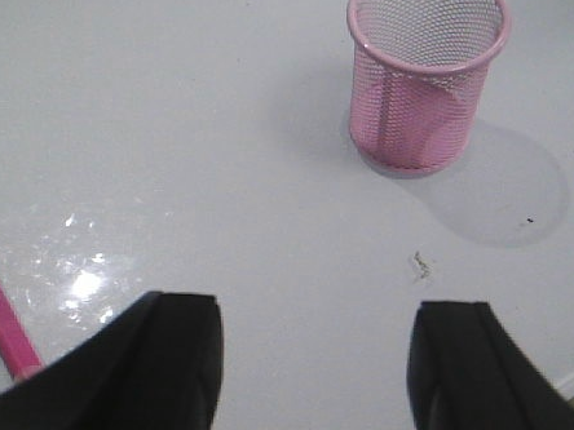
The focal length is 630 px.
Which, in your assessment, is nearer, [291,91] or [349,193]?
[349,193]

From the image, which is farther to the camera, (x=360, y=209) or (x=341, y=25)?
(x=341, y=25)

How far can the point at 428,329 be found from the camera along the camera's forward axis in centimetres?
10.3

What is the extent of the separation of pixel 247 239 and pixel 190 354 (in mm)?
291

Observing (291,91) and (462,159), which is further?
(291,91)

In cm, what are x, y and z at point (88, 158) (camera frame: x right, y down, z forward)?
(-13.0, -3.8, 42.5)

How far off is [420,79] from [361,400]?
0.173m

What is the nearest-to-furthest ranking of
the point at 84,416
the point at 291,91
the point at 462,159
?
the point at 84,416 → the point at 462,159 → the point at 291,91

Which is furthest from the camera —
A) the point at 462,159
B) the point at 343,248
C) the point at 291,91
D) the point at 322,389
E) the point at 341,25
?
the point at 341,25

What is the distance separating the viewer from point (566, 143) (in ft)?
1.357

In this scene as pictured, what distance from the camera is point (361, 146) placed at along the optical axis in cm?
41.2

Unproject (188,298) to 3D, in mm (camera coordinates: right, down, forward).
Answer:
(-18, 15, 115)

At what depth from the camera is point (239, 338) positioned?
1.172ft

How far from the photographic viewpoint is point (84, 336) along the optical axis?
0.363 metres

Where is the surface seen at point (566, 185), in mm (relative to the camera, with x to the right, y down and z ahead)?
(179, -19, 398)

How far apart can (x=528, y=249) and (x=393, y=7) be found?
0.167m

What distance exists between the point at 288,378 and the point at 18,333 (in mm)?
148

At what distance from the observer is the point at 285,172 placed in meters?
0.413

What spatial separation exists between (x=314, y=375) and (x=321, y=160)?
14.1cm

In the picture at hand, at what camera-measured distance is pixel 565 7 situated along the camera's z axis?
0.479m

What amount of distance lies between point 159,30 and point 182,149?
115 mm

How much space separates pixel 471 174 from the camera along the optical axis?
40.5 cm

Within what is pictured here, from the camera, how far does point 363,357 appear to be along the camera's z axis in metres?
0.349
